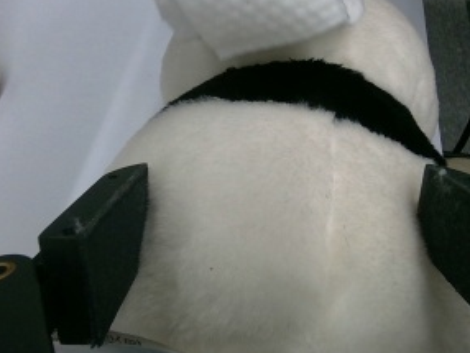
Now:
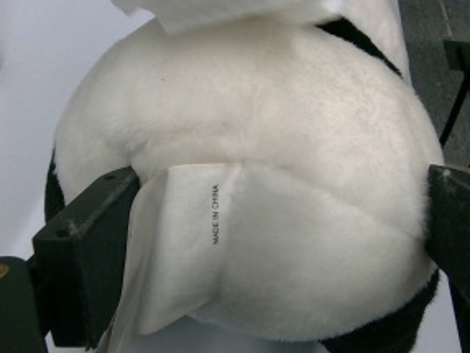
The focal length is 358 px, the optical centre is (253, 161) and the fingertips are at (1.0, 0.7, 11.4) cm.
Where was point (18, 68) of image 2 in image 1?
[26, 79]
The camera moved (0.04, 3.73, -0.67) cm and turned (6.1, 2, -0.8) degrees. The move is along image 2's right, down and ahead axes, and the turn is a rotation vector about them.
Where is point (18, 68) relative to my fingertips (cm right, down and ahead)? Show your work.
Same point in image 1: (26, 79)
Lens distortion: small
Corrected for the turn = (26, 79) rotated by (-6.1, -2, 0.8) degrees = (14, 114)
Shift in y = 114 - 68 = 46 px
Pixels from centre = 114 - 161 = -47 px
Depth = (focal length * move down - pixels from centre * move ahead) / shift = (358 * 3.73 - (-47) * (-0.67)) / 46 = (1335.34 - 31.49) / 46 = 1303.85 / 46 = 28.3 cm
Right of the camera ~ -18.8 cm
Down from the camera ~ -7.4 cm
From the fingertips = (right, down, depth) - fingertips = (-18.8, -7.4, 28.3) - (1.0, 0.7, 11.4) = (-19.8, -8.1, 16.9) cm
Is that point where the fingertips would close? no
